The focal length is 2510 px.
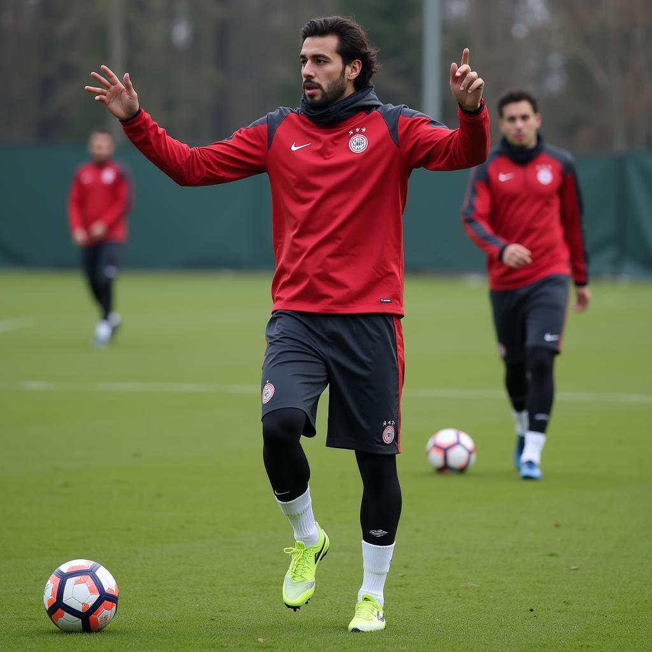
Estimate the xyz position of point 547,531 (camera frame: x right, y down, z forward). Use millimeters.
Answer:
(1184, 1103, 13430)

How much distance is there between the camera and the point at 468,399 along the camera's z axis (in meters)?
23.6

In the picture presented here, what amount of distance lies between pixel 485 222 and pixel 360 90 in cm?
663

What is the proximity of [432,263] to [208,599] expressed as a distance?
47650 millimetres

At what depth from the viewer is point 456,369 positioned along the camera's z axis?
2820 cm

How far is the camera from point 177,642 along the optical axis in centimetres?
942

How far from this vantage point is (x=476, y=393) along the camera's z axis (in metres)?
24.4

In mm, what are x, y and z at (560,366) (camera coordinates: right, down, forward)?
(2686, 463, 28719)

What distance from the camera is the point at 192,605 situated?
34.6ft

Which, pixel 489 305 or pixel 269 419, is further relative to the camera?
pixel 489 305

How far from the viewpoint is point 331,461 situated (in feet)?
58.5

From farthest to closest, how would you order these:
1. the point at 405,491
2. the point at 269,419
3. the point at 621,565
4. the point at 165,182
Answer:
the point at 165,182
the point at 405,491
the point at 621,565
the point at 269,419

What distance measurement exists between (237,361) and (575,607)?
18.9 metres

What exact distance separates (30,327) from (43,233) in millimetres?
23167

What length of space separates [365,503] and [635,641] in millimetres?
1331

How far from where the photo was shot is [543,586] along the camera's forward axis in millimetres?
11258

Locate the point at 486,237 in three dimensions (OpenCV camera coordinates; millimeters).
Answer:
(1052, -581, 16422)

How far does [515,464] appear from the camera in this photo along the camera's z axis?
1731 cm

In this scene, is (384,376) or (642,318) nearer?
(384,376)

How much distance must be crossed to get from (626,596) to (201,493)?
16.3 feet

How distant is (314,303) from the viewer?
33.0 ft

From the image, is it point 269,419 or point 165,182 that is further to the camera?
point 165,182

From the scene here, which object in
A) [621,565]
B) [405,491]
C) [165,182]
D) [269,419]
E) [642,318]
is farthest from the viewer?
[165,182]
